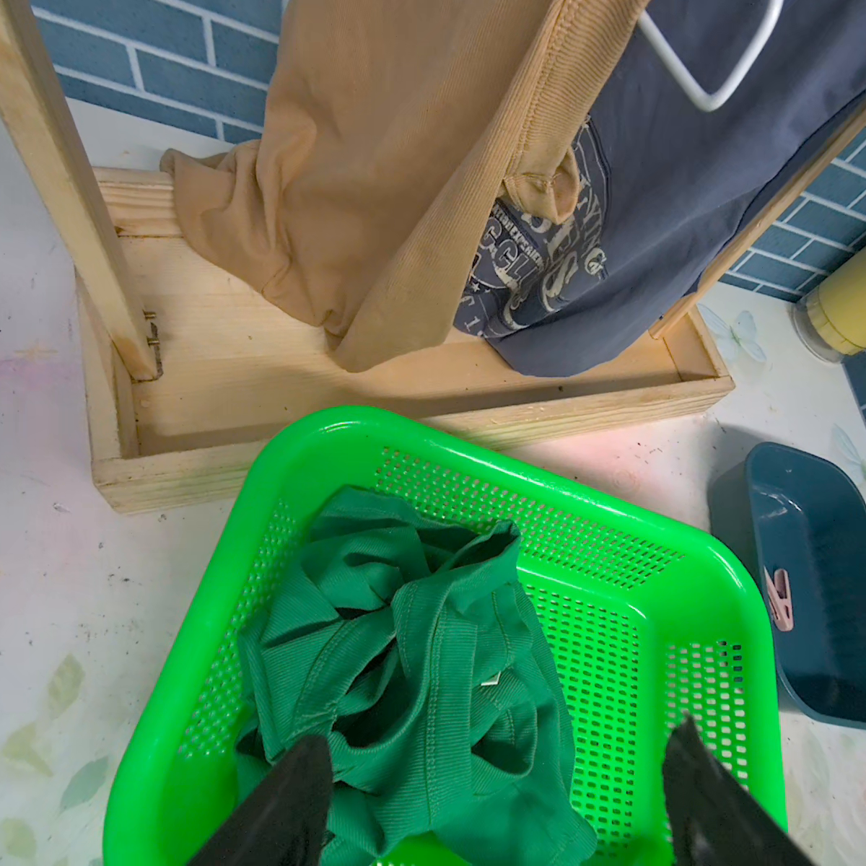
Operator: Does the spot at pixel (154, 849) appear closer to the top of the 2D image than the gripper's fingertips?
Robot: no
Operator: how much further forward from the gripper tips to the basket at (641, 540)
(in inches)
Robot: 9.5 in
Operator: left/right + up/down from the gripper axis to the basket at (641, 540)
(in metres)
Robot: 0.112 m right, 0.126 m down
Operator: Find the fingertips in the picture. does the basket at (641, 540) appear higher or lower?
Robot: higher
